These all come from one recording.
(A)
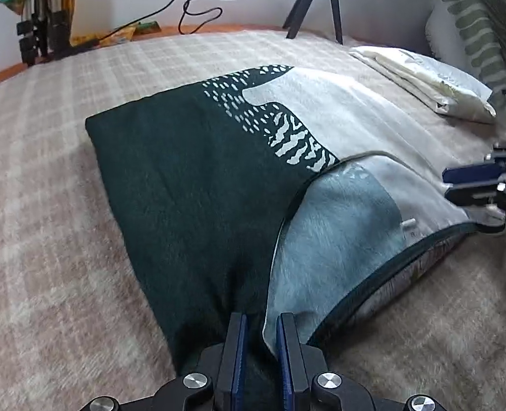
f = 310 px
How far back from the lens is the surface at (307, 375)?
2.9 inches

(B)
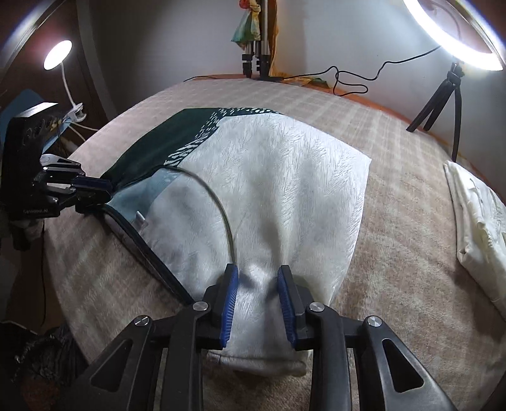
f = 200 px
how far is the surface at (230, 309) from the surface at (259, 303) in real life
0.9 inches

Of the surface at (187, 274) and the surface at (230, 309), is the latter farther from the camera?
no

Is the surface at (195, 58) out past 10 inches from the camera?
yes

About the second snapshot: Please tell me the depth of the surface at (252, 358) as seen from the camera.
3.3 inches

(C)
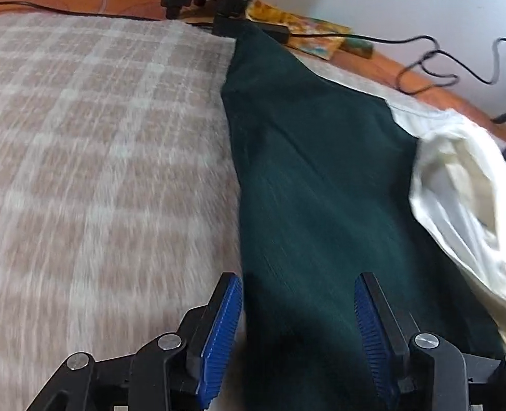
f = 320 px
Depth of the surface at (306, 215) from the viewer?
5.7 inches

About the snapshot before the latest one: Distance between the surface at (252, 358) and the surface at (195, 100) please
16.4 inches

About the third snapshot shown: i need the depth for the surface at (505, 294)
5.3 inches

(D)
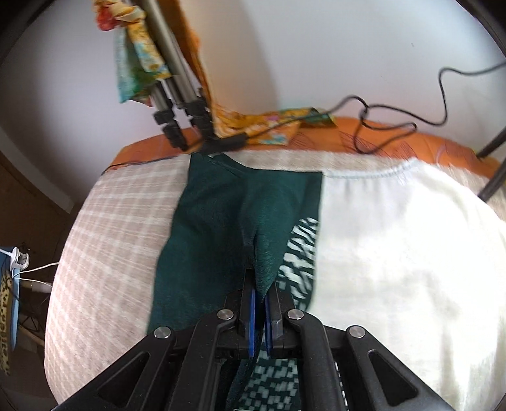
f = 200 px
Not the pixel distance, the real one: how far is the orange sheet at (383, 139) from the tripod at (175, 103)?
10.8 inches

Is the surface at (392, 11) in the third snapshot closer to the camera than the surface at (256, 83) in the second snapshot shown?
yes

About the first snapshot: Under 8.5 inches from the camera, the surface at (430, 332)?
yes

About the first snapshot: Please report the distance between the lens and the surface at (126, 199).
5.9 inches

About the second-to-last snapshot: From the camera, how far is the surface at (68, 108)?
6.0 inches

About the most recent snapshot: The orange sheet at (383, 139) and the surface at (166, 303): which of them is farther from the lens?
the orange sheet at (383, 139)

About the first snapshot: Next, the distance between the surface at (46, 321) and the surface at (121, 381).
1.8 inches

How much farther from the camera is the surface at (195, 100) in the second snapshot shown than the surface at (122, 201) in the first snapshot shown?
7.3 inches

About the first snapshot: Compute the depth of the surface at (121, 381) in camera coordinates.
3.9 inches

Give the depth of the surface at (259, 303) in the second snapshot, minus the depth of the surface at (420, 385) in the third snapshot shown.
1.5 inches

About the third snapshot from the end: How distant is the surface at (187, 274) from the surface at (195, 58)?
30.1 inches

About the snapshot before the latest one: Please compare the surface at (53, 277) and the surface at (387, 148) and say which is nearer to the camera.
the surface at (53, 277)

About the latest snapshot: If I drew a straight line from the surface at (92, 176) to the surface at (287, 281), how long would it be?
33.2 inches

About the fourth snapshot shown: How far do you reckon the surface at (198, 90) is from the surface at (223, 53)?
2.5 inches

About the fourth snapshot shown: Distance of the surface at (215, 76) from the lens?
9.3 inches

